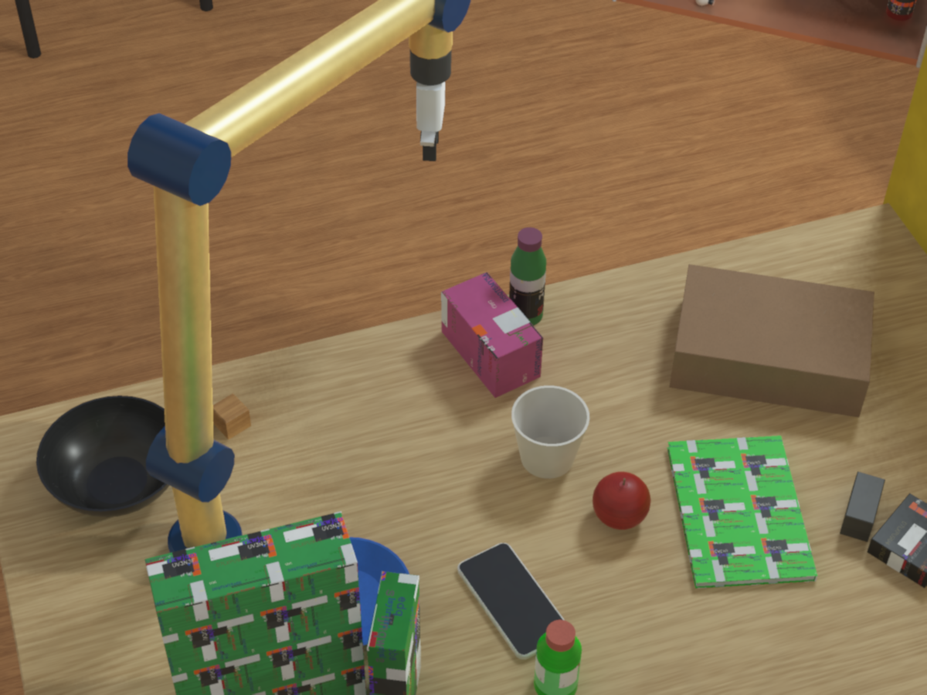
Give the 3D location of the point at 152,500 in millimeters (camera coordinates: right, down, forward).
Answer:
(-352, 173, 1861)

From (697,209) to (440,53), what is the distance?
1.394 meters

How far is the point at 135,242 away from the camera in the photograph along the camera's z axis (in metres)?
3.069

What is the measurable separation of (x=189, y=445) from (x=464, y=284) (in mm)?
490

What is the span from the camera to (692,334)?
200.7 cm

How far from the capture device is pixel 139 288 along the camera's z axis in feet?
9.815

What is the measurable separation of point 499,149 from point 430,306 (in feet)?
1.465

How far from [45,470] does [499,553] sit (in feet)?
1.740

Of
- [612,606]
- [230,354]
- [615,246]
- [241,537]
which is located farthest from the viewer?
[615,246]

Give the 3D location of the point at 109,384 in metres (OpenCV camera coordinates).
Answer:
(-0.612, 0.065, 2.839)

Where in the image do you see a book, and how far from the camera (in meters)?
(740,512), 1.901 meters

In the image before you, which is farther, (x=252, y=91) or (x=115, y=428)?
(x=115, y=428)

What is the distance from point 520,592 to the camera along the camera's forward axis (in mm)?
1829

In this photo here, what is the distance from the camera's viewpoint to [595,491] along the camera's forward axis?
187.9 centimetres

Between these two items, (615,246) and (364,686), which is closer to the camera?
(364,686)

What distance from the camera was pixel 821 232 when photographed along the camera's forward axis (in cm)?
222.5

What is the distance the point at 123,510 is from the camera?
1845mm

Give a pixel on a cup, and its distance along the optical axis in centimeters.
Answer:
(549, 426), 197.2 centimeters

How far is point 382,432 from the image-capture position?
78.31 inches
